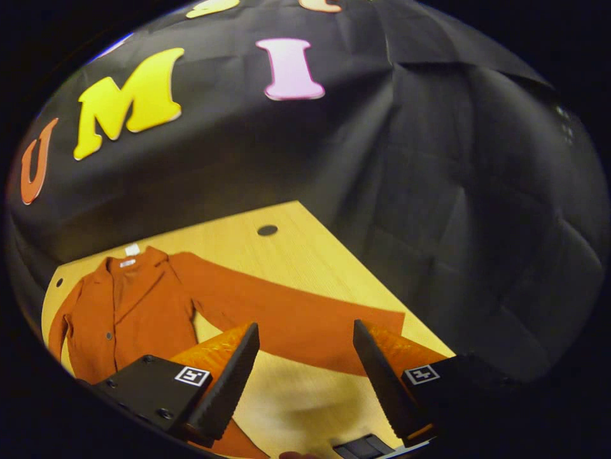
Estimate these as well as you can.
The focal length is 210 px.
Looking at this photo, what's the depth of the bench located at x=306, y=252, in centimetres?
approx. 43.3 centimetres
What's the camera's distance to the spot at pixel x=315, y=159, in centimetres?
approx. 59.8 centimetres
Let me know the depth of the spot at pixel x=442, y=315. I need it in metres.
approx. 0.550 metres
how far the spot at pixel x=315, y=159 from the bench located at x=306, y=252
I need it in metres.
approx. 0.342 metres
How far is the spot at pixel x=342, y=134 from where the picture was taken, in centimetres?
approx. 57.7 centimetres
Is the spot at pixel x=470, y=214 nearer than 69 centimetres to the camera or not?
yes
